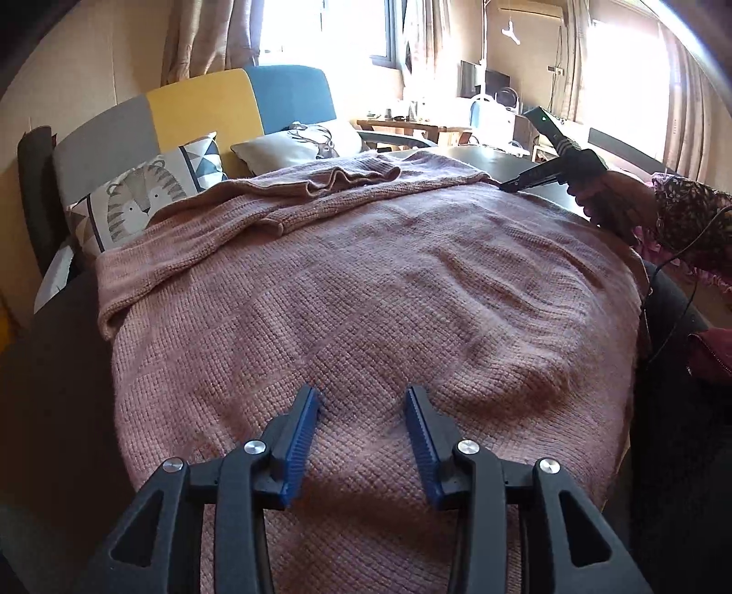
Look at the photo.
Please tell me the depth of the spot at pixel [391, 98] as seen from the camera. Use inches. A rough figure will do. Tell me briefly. Looks like 51 inches.
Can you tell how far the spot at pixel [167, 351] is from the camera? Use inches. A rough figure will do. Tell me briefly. The spot at pixel [167, 351] sits about 6 inches away.
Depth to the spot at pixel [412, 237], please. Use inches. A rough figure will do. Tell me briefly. Roughly 9 inches.
